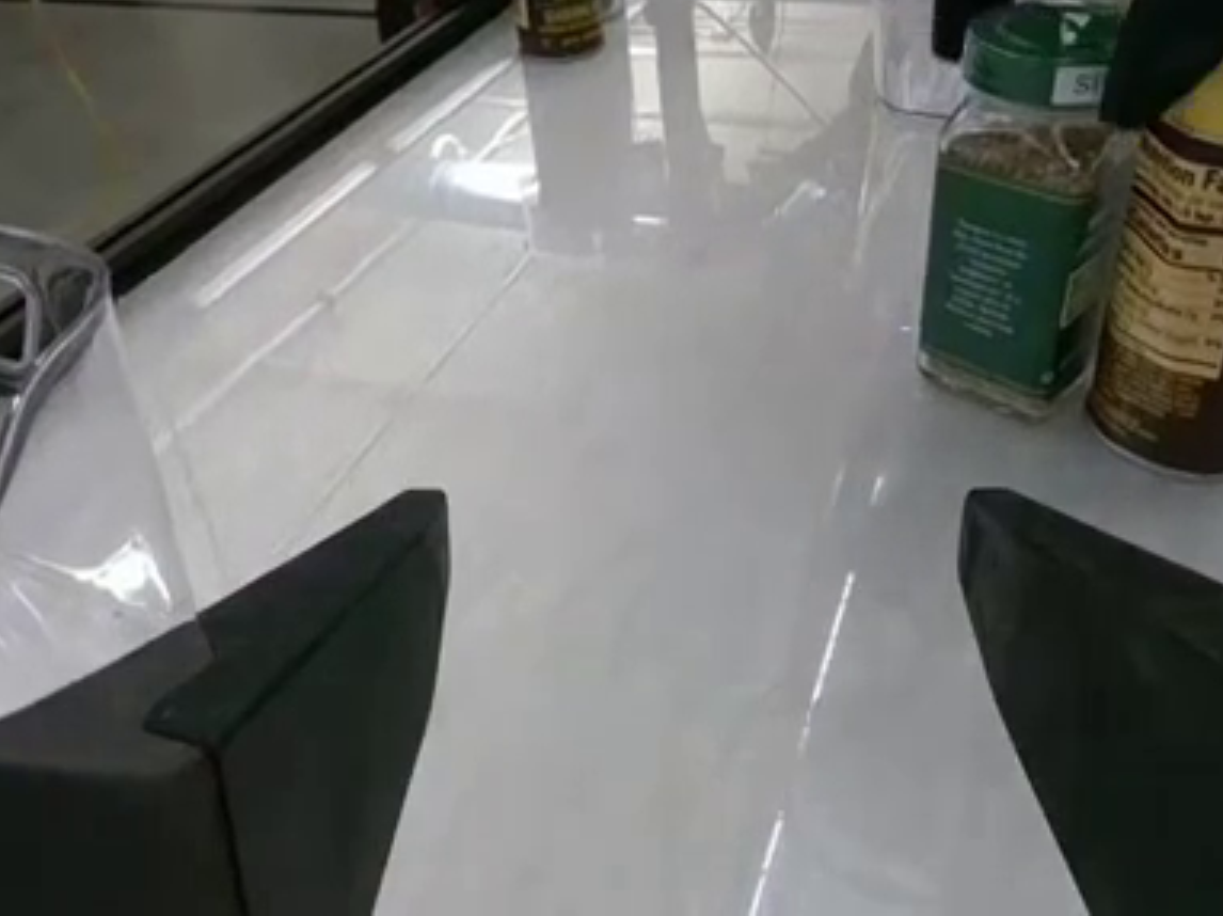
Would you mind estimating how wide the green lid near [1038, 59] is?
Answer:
roughly 0.033 m
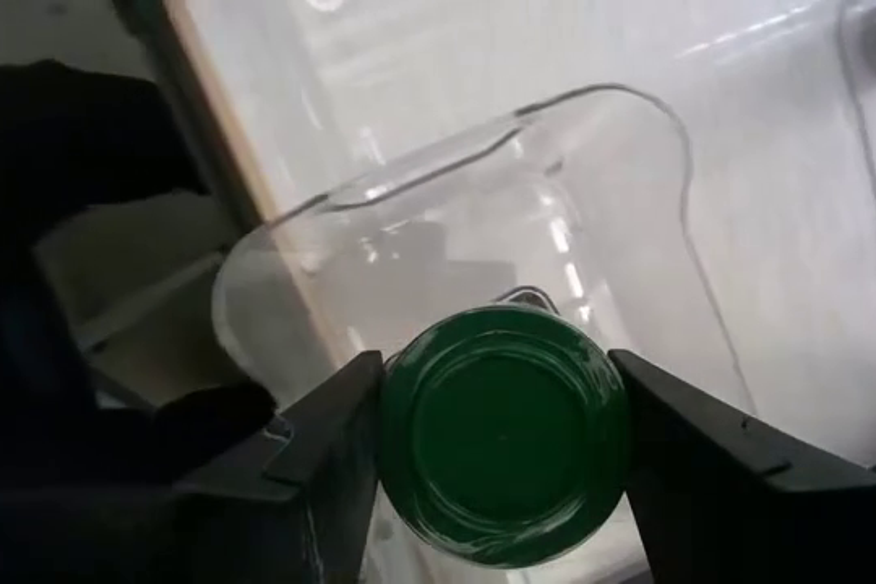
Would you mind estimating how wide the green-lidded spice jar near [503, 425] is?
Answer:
roughly 0.045 m
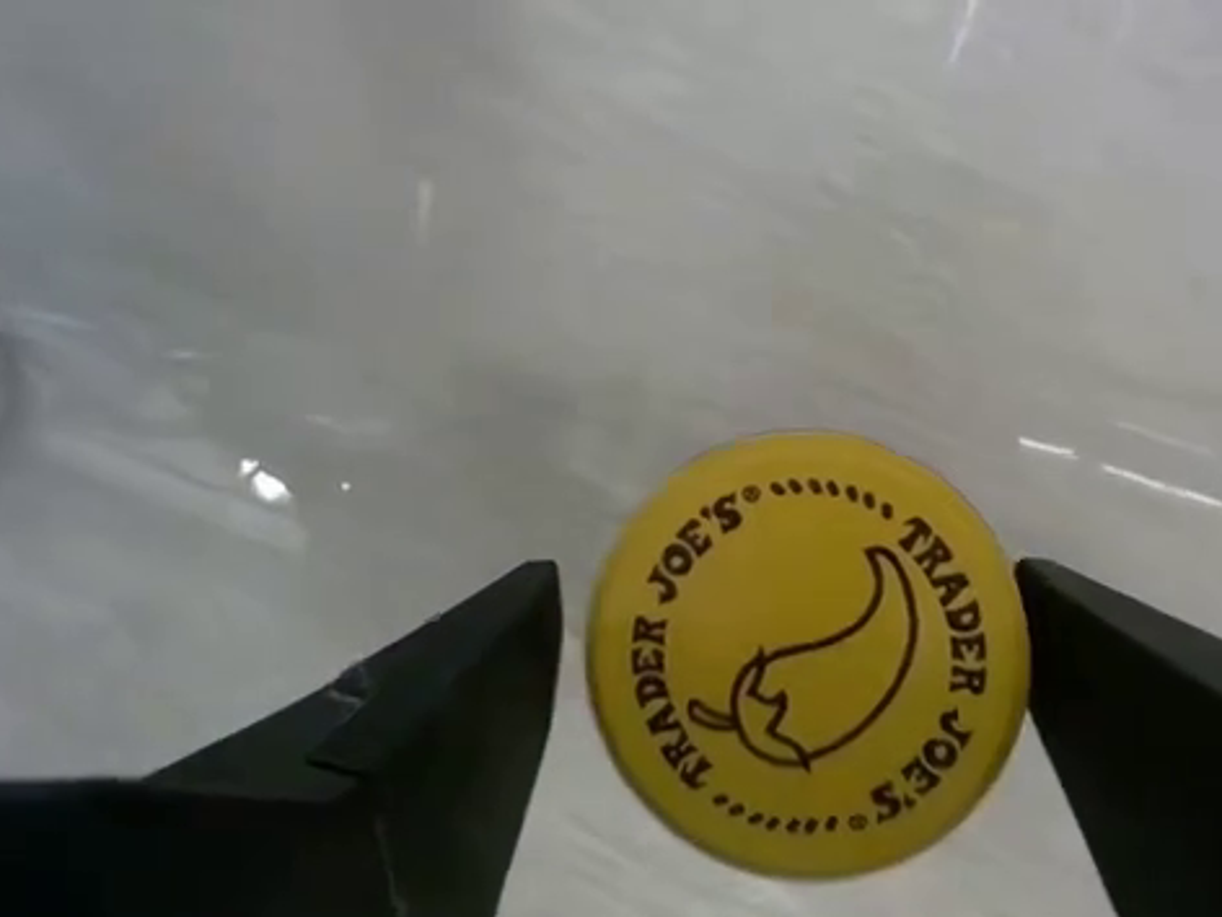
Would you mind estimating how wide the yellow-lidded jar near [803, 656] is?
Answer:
roughly 0.049 m
